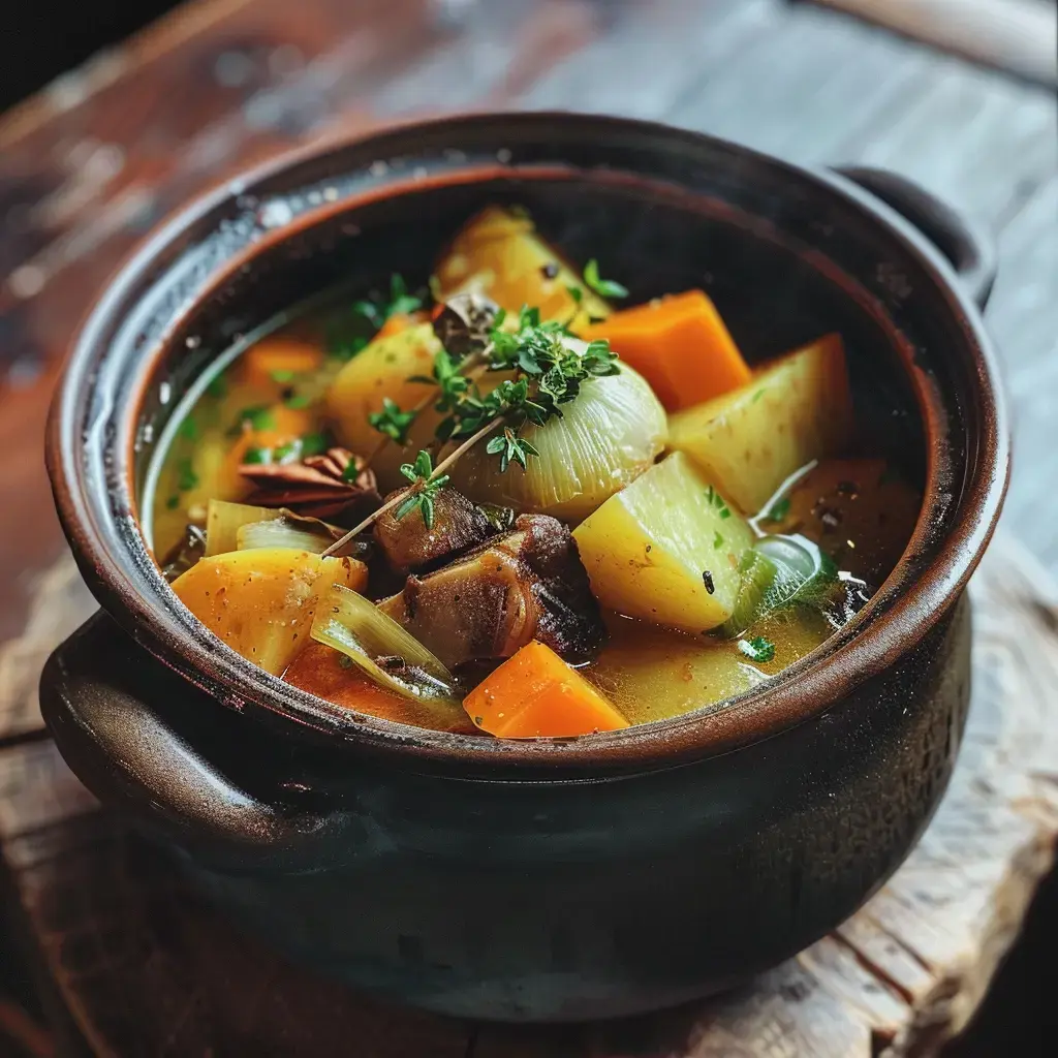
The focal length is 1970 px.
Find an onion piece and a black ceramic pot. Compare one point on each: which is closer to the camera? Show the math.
Onion piece: at (576, 450), depth ≈ 42.9 cm
Black ceramic pot: at (582, 810), depth ≈ 37.7 cm
Compare the depths: 37.7 < 42.9
Closer: black ceramic pot
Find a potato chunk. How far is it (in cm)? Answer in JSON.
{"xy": [263, 598], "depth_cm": 41.7}
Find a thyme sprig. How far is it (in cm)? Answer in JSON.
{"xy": [493, 408], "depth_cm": 42.6}
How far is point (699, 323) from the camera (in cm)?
46.4
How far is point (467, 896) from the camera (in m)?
0.394
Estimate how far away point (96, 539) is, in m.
0.406
